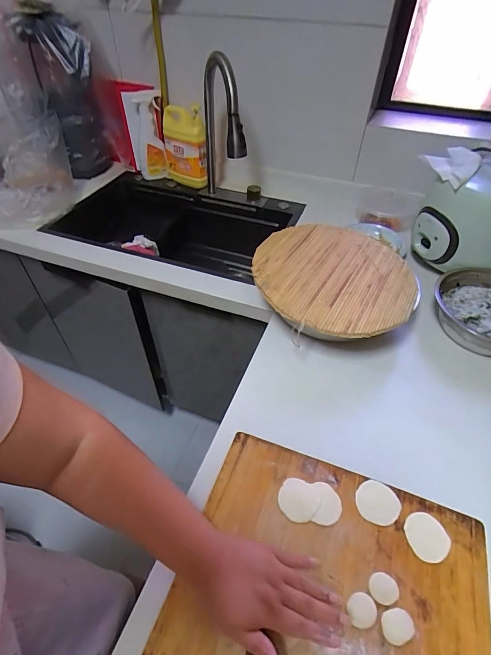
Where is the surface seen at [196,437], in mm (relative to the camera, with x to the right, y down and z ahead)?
(-203, 454, 1442)

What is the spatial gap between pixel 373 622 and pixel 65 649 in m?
0.451

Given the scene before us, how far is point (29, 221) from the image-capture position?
97.0 cm

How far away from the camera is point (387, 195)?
3.525 feet

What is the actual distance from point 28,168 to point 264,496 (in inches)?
40.15

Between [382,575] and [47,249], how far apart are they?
3.362 ft

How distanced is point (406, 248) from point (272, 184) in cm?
54.5

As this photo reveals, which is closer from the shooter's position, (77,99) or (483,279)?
(483,279)

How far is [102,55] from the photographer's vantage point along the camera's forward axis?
1.105m

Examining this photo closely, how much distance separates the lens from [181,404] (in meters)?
1.350

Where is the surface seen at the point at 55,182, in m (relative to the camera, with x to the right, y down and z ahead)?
(-0.559, -0.429, 1.035)

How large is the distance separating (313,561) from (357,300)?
424mm

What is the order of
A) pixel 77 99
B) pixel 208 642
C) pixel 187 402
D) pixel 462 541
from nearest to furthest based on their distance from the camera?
pixel 208 642, pixel 462 541, pixel 77 99, pixel 187 402

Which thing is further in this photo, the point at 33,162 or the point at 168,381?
the point at 168,381

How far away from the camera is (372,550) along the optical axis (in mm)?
443

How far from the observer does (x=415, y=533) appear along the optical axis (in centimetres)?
45.6

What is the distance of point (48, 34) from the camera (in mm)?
944

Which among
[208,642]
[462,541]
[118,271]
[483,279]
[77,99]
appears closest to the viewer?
[208,642]

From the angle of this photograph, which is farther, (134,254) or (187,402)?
(187,402)

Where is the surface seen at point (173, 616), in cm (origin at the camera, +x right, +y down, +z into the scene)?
(-8.2, 32.9, 39.8)

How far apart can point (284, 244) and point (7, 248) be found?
77.9 cm

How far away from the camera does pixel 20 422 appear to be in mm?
304

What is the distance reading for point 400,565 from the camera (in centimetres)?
43.3
